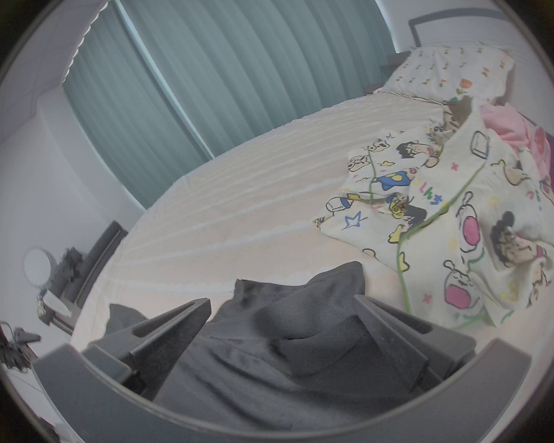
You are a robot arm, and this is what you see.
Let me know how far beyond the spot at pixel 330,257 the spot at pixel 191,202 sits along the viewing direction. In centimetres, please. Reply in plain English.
Taking the spot at pixel 330,257 as the reference, the spot at pixel 191,202 is farther away by 35.1 cm.
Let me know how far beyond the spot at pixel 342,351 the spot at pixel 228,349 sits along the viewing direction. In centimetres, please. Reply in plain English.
Taking the spot at pixel 342,351 as the reference, the spot at pixel 228,349 is farther away by 3.5 cm.
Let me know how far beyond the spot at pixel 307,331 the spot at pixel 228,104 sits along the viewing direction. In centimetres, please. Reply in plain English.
Taking the spot at pixel 307,331 as the reference, the spot at pixel 228,104 is farther away by 94.2 cm.
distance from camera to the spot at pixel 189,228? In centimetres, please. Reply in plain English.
In this image, the depth of the spot at pixel 189,228 is roughly 35.8 cm.
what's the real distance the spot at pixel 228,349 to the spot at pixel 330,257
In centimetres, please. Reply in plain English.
The spot at pixel 228,349 and the spot at pixel 330,257 sit about 13.6 cm from each other.
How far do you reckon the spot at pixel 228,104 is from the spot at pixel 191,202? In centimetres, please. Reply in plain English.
The distance from the spot at pixel 228,104 to the spot at pixel 191,202 is 102.4 cm.
